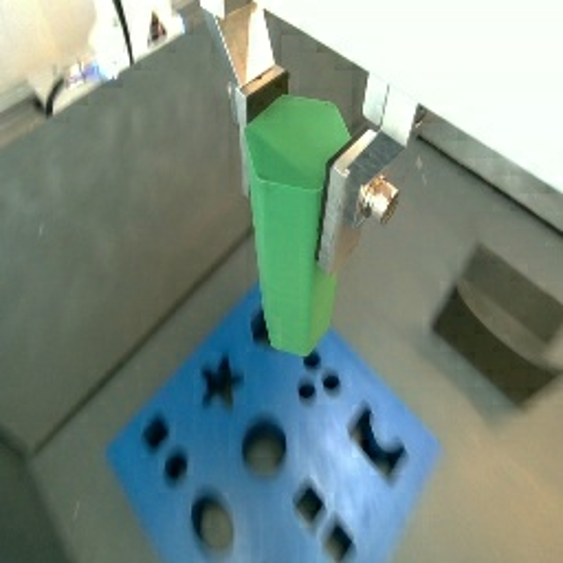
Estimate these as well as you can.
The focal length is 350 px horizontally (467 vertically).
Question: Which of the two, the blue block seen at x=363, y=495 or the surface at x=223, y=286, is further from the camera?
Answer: surface at x=223, y=286

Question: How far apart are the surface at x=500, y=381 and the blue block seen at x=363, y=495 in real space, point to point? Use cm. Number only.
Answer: 21

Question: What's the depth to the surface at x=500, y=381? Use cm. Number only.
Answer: 39

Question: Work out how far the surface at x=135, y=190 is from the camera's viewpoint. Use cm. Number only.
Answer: 40

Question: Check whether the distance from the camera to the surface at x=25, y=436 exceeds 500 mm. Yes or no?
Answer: no

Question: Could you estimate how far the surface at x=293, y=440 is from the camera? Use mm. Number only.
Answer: 330

